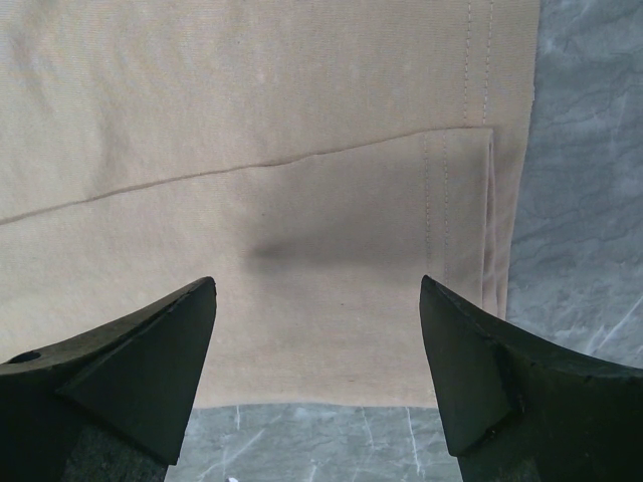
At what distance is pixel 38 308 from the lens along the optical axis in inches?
7.80

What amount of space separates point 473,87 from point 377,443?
0.19 metres

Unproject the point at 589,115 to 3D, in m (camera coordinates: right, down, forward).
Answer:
(0.091, -0.043, 0.137)

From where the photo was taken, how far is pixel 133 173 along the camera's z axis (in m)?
0.16

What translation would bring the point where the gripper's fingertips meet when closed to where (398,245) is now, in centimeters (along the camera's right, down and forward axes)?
(3.4, -1.6, 1.5)

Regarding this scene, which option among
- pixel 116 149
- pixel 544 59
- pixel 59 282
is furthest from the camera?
pixel 59 282

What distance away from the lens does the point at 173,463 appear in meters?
0.11

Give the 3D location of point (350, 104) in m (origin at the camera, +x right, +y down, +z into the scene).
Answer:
(0.008, -0.048, 0.143)

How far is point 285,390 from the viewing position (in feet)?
0.68

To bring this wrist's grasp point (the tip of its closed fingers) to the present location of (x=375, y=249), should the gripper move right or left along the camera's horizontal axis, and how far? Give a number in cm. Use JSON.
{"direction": "right", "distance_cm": 2.5}

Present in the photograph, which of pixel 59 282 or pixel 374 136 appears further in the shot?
pixel 59 282

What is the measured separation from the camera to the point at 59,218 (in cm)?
17.4

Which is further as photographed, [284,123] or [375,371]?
[375,371]

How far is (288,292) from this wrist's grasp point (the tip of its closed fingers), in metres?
0.03

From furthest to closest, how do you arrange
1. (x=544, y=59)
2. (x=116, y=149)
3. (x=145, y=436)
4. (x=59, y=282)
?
(x=59, y=282) > (x=116, y=149) > (x=544, y=59) > (x=145, y=436)

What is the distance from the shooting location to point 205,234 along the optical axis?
17.1cm

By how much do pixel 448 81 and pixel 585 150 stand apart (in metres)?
0.06

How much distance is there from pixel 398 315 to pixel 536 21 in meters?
0.12

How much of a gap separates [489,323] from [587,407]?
0.05 metres

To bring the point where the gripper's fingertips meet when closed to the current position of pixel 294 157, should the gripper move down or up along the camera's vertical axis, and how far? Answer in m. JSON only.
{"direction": "up", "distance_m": 0.050}

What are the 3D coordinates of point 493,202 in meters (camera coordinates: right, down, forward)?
(0.064, -0.014, 0.153)

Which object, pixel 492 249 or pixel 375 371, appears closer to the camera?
pixel 492 249

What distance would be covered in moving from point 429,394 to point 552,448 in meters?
0.14

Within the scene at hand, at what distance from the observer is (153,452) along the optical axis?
9.8 cm

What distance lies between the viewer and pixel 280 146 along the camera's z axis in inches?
5.99

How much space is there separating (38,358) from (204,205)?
98 millimetres

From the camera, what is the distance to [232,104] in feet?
0.48
